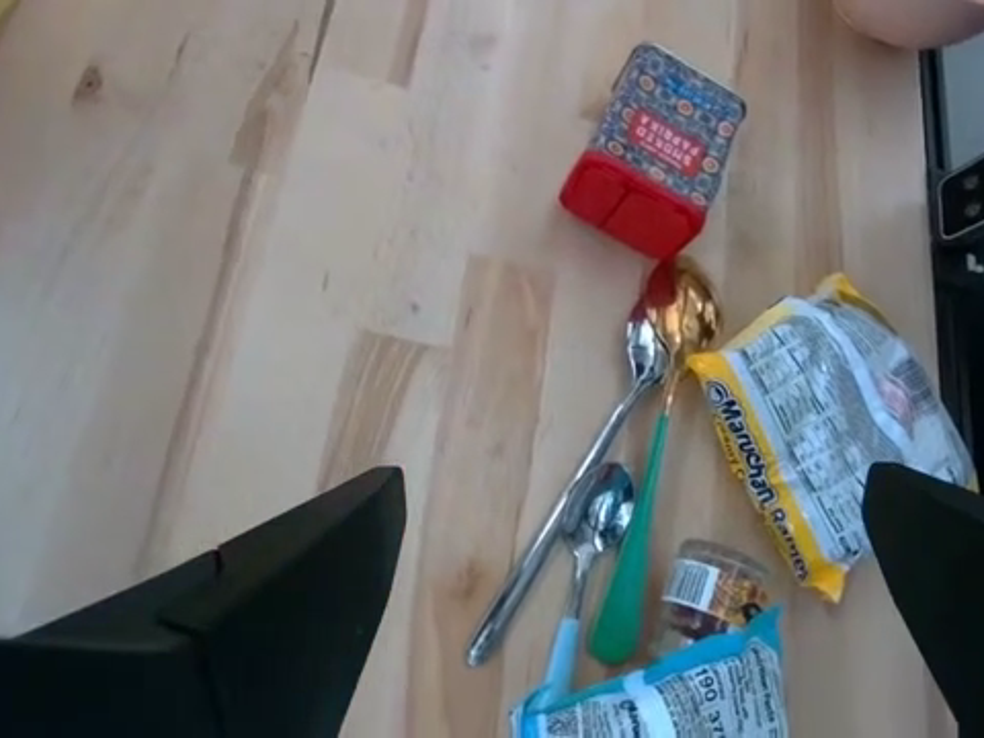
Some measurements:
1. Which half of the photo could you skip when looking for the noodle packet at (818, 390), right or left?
left
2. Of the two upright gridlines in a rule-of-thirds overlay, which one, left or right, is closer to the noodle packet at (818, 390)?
right
